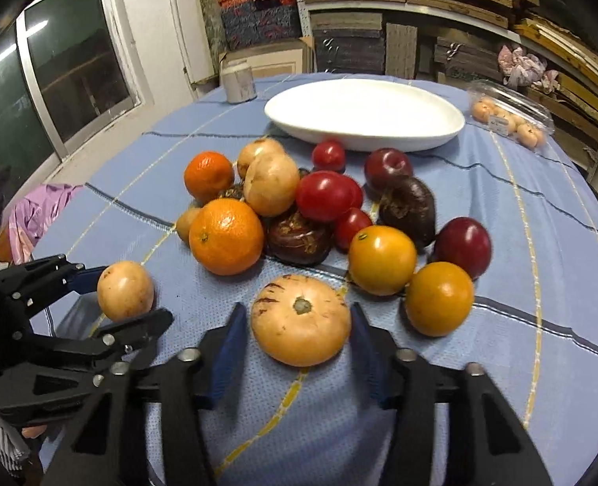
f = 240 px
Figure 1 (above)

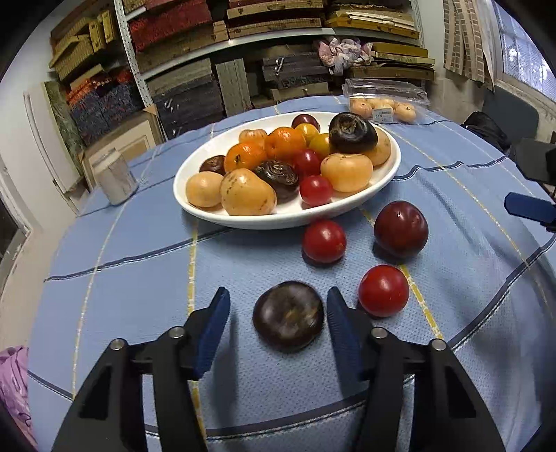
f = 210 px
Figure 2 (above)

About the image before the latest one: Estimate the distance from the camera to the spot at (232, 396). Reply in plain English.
The z-distance from the camera to the spot at (232, 396) is 10.6 centimetres.
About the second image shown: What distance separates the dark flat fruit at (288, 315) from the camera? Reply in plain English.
The estimated depth of the dark flat fruit at (288, 315) from the camera is 11.0 centimetres.
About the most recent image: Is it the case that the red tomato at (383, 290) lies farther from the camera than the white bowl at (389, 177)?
no
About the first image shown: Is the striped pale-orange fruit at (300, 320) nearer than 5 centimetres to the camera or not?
no
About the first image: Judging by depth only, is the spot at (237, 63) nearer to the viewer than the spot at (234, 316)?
no
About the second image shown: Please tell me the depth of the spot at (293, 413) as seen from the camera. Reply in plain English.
The range from the camera to the spot at (293, 413) is 8.8 centimetres.
